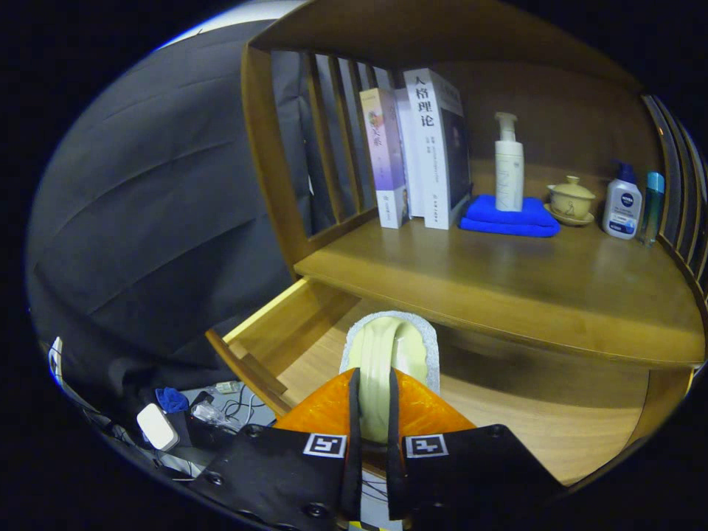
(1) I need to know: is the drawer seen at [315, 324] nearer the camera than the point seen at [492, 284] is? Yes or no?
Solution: no
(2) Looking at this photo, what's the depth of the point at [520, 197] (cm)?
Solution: 28.4 centimetres
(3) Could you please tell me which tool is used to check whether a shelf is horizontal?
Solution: A spirit level
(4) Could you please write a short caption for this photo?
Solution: A gripper works in front of a wooden shelf holding books, bottles and a small lidded teacup.
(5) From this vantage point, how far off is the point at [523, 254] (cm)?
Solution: 21.7 centimetres
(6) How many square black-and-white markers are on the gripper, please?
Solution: There are two square black-and-white markers on the gripper.
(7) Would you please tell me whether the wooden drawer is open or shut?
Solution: It is open.
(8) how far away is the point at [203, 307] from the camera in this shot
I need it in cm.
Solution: 68.4 centimetres
